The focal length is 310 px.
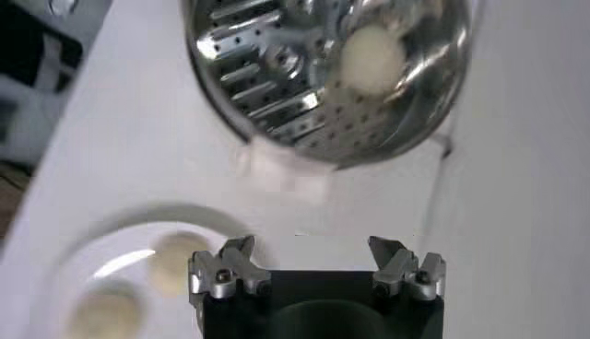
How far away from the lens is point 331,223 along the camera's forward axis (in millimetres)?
496

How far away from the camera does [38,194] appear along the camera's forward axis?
0.396 meters

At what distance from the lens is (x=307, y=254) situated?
48.3 centimetres

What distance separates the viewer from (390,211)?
1.717 feet

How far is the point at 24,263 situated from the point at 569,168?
3.124 feet

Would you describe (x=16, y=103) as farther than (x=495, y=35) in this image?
Yes

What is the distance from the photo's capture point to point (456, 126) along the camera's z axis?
56.8 cm

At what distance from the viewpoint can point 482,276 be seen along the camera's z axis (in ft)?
1.838

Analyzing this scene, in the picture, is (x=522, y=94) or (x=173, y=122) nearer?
(x=173, y=122)

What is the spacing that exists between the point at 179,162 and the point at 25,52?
68.4 centimetres

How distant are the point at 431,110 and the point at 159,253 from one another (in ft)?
1.264

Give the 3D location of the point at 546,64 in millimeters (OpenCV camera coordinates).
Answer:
(521, -229, 637)

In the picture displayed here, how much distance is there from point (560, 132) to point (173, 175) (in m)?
0.755

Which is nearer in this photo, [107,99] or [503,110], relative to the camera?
[107,99]

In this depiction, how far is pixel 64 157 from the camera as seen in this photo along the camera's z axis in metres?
0.406

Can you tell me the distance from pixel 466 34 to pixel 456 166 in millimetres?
296

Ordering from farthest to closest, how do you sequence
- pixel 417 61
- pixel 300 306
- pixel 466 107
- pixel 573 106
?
1. pixel 573 106
2. pixel 466 107
3. pixel 417 61
4. pixel 300 306

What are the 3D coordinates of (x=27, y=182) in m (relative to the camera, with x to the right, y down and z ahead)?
(-0.808, 0.029, 0.903)

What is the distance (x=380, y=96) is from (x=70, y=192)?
422mm

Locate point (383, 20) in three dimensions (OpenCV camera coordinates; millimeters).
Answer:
(103, -185, 369)

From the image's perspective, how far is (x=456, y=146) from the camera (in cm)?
56.5

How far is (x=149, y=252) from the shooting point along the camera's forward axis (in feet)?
1.356

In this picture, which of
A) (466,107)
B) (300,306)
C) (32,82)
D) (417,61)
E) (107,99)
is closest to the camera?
(300,306)
